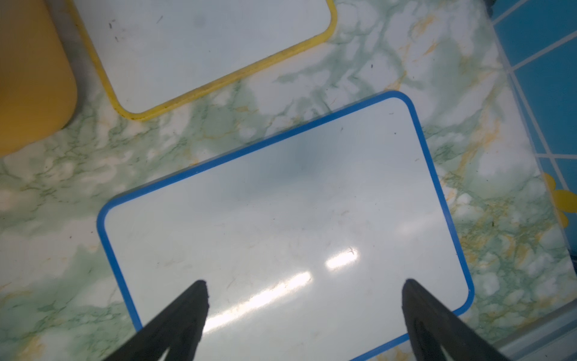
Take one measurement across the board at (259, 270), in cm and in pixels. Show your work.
True size: about 30.8 cm
Edges: (132, 319), (444, 199)
Size in the image = sqrt((444 - 132)^2 + (319 - 199)^2) = 334 px
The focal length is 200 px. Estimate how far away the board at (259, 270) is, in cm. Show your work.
Depth = focal length * true size / size in the image = 200 * 30.8 / 334 = 18.4 cm
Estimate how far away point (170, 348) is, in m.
0.080
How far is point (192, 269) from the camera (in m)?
0.181
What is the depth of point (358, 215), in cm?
19.4
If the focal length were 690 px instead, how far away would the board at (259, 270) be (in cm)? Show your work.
Depth = focal length * true size / size in the image = 690 * 30.8 / 334 = 63.6 cm
